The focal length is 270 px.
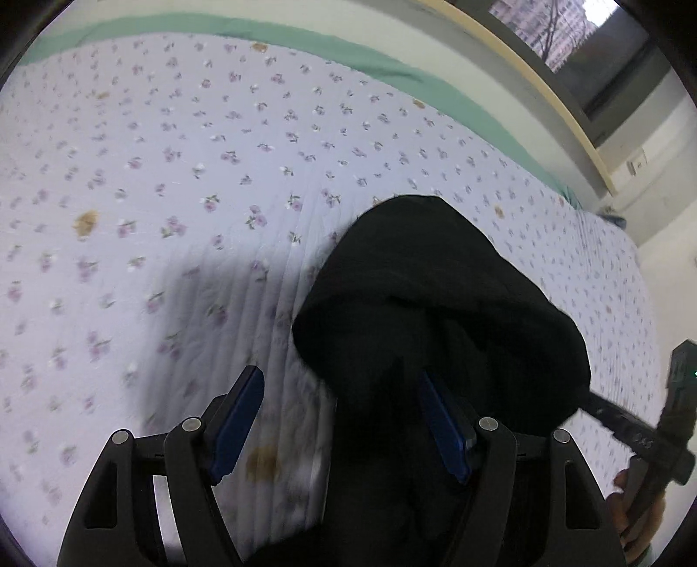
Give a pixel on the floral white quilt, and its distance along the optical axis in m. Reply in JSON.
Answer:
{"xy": [174, 175], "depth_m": 0.149}

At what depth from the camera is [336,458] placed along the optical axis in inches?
4.90

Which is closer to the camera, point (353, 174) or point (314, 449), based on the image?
point (314, 449)

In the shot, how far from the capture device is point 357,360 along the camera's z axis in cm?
12.3

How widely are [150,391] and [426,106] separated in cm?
45.1

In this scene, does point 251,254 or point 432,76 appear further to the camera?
point 432,76

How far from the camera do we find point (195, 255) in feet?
0.465

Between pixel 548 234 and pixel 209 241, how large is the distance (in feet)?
1.561

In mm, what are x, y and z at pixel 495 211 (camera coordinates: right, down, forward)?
(200, -113, 300)

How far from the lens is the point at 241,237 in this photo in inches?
6.24

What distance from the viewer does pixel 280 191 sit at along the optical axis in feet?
0.598

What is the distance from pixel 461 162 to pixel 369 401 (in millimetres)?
327

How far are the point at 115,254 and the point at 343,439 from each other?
0.553 feet

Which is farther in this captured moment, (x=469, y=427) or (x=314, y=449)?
(x=314, y=449)

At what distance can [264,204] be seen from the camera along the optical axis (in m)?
0.173

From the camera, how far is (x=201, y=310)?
0.135m

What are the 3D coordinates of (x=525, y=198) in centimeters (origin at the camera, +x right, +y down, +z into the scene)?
(29.9, -16.3, 34.6)

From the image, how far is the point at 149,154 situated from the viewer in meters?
0.142
